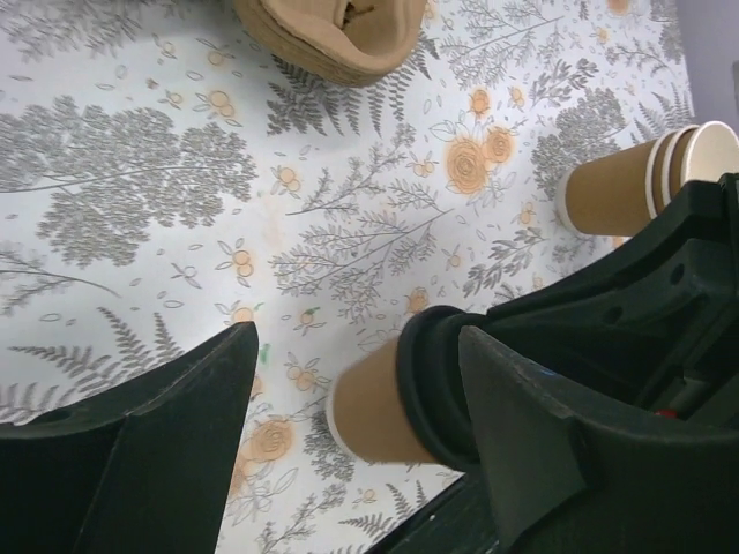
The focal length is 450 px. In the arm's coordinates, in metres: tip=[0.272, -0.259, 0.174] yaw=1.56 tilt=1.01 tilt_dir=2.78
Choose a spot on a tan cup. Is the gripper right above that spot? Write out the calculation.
Tan cup: at (365, 414)
Where the gripper would land: (240, 318)
Error right in the image ≈ 0.055 m
Error up in the image ≈ -0.051 m
Image right, in the arm's axes = (cos(yaw), sin(yaw)) = (cos(1.56), sin(1.56)) = (0.011, 1.000)
Image up, in the arm's axes = (-sin(yaw), cos(yaw)) = (-1.000, 0.011)
Move = error right * image right + error up * image up = 0.055 * (0.011, 1.000) + (-0.051) * (-1.000, 0.011) = (0.052, 0.054) m
New position = tip + move = (0.272, -0.259) + (0.052, 0.054) = (0.324, -0.205) m
Distance to move = sqrt(0.052^2 + 0.054^2) = 0.075 m
Lined up (within 0.02 m)? 0.075 >= 0.02, so no
